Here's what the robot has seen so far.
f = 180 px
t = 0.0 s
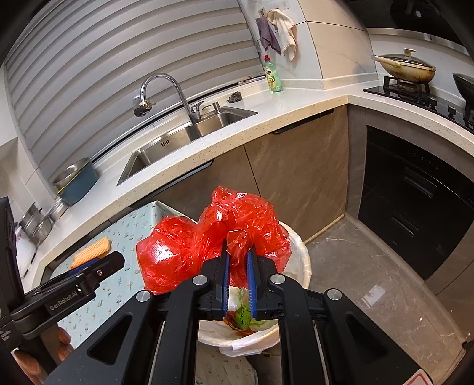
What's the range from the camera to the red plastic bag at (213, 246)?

About 0.125 m.

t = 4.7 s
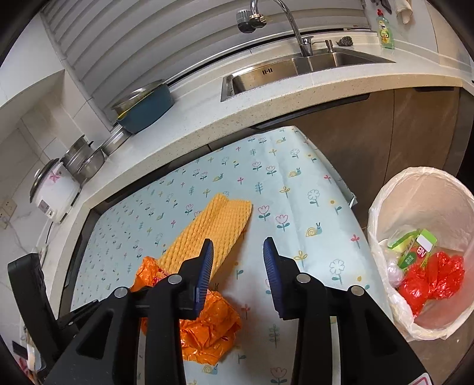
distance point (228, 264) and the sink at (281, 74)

About 0.794 m.

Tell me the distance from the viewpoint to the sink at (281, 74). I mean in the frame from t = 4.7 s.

About 0.654 m.

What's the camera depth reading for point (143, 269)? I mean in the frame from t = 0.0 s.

About 0.130 m.

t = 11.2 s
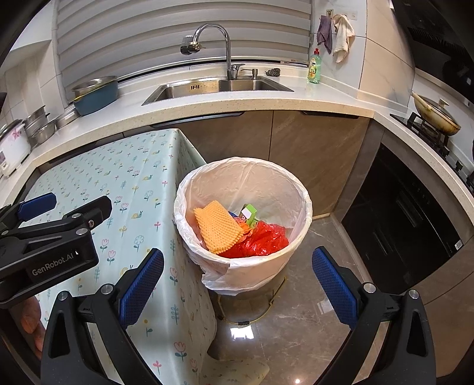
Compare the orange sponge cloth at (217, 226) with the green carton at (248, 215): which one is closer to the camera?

The orange sponge cloth.

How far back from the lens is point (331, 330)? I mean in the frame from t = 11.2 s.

About 0.665 m.

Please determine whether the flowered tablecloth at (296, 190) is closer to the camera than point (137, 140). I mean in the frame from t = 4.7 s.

Yes.

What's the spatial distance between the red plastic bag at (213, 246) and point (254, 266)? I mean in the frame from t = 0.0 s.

About 0.046 m.

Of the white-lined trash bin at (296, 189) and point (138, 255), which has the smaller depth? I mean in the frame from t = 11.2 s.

Point (138, 255).

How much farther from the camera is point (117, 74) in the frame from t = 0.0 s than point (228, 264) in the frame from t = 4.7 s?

0.458 m.

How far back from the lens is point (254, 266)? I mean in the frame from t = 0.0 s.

About 0.087 m.

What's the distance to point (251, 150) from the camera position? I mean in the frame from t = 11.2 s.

About 0.653 m.

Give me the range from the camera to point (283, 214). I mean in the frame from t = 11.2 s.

About 0.422 m.

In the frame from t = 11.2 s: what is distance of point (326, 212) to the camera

About 1.093 m.

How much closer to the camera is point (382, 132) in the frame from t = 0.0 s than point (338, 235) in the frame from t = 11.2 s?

0.538 m.

